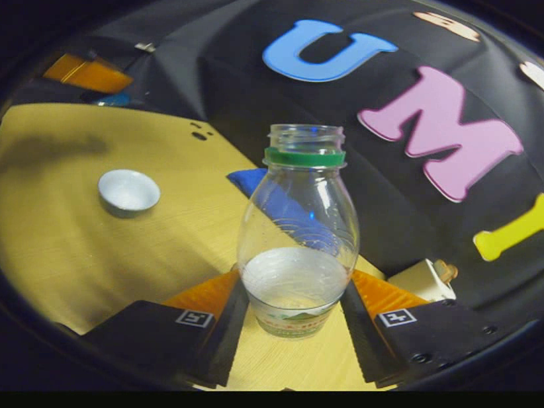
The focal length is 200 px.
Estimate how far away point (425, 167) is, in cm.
40.3
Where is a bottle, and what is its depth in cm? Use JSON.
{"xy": [297, 243], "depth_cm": 8.9}
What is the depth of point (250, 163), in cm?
60.7
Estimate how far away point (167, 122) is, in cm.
44.2
